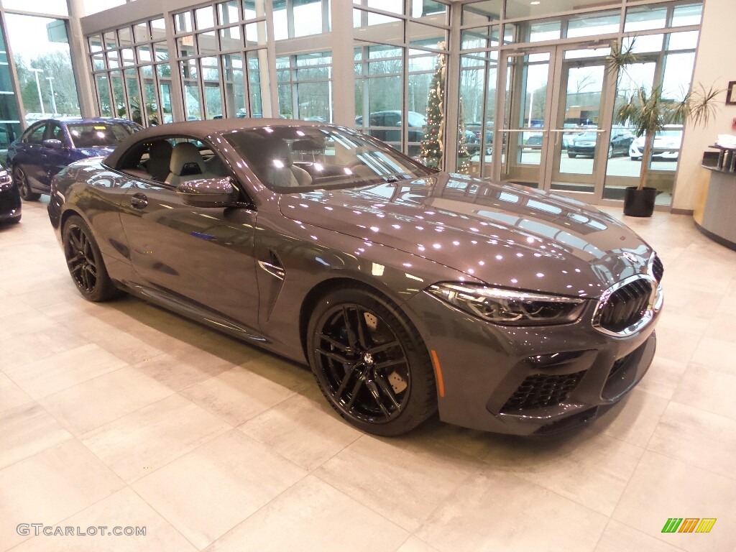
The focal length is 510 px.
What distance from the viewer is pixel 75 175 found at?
11.7 feet

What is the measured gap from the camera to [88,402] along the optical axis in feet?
7.89

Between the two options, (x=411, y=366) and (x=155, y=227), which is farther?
(x=155, y=227)

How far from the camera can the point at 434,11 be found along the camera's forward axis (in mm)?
9094

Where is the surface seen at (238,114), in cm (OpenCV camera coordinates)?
(-247, -309, 977)

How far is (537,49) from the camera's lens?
27.7 ft

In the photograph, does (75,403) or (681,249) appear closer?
(75,403)

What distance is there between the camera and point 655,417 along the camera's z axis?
88.0 inches

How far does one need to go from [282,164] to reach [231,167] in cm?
26

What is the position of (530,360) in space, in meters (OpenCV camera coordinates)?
(0.52, 0.27, 1.63)

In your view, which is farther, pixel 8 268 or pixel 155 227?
pixel 8 268

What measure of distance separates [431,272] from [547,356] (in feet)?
1.51

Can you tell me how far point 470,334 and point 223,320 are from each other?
1.41 meters

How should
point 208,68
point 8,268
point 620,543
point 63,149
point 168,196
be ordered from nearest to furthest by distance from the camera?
point 620,543
point 168,196
point 8,268
point 63,149
point 208,68

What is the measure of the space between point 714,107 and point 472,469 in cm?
698

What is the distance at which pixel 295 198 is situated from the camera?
2.29 metres

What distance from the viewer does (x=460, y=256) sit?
1766 mm

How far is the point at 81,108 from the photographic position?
13.2 meters

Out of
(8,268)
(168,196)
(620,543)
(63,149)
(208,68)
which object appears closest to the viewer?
(620,543)

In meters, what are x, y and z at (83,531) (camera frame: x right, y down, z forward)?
(-0.92, 0.83, 1.65)

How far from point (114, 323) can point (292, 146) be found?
1.74 metres

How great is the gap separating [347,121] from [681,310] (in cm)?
508

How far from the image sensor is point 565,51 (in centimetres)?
815
